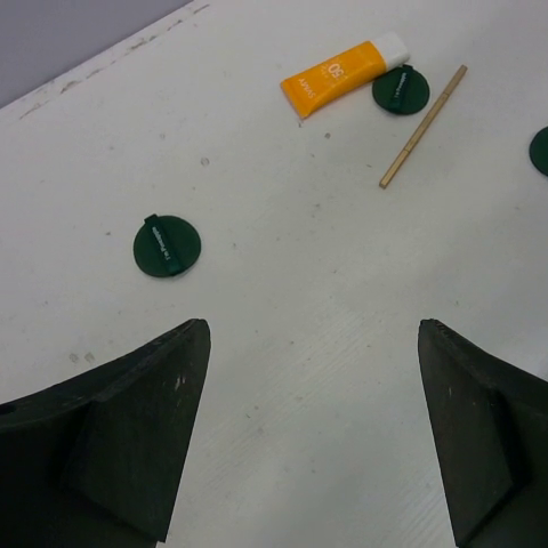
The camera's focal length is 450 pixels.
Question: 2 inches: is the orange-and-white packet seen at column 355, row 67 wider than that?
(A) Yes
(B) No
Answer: B

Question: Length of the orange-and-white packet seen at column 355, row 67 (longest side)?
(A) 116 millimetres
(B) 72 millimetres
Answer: A

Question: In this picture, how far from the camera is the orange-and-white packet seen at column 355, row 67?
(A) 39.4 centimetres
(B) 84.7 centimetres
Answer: A

